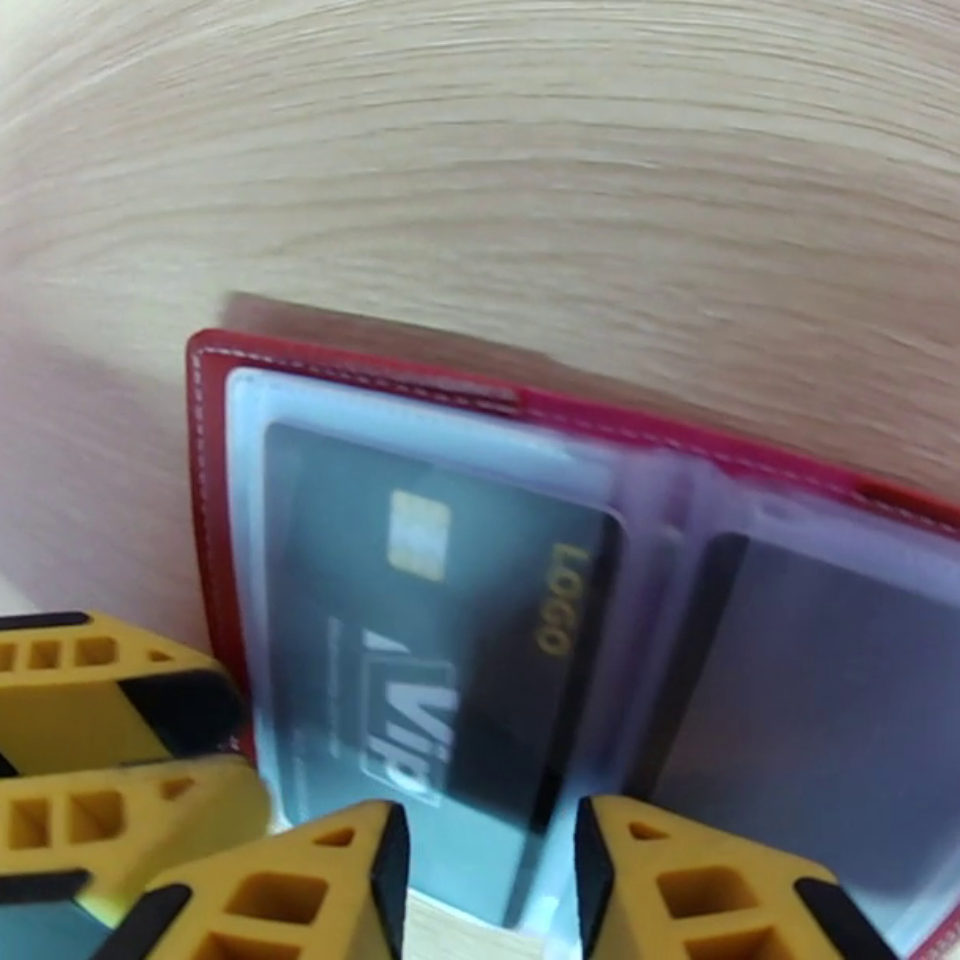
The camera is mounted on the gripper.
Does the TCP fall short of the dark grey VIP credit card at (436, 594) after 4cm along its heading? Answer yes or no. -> no
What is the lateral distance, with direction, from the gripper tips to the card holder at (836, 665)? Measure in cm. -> right: 4.1cm
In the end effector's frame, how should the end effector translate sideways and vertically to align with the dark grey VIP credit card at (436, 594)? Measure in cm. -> left: 0.9cm, up: 3.1cm
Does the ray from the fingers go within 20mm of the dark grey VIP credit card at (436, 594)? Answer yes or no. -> no
